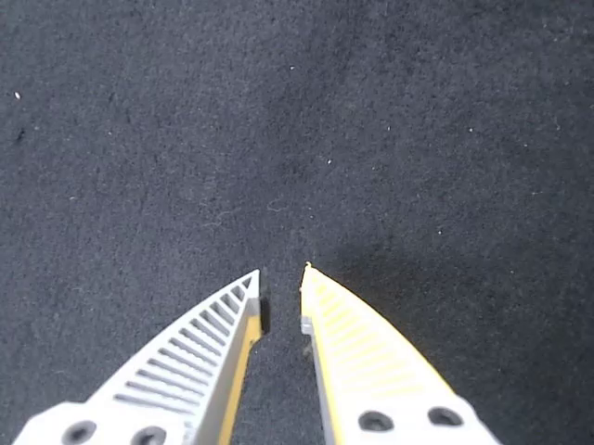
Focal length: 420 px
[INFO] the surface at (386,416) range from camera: 7.3 centimeters
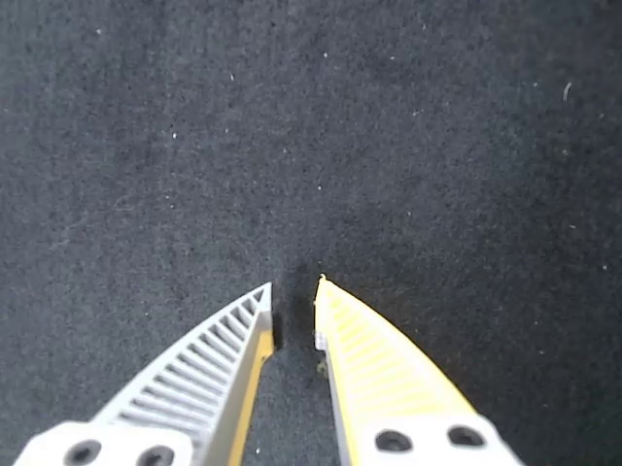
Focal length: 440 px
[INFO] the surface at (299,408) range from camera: 12.8 centimeters
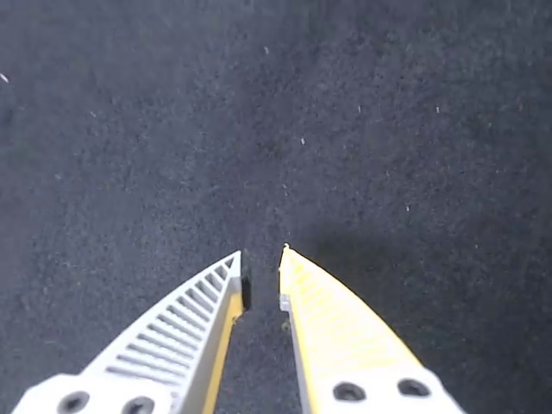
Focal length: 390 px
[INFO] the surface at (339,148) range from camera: 14.2 centimeters
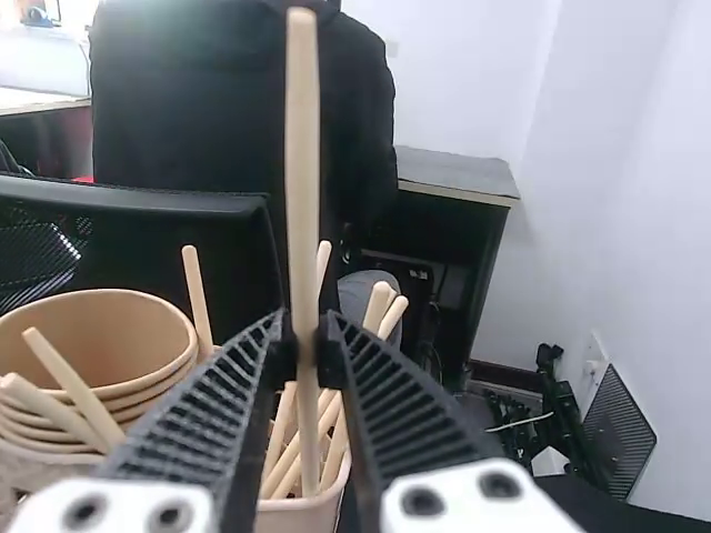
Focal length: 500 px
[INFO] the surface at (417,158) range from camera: 140.7 centimeters
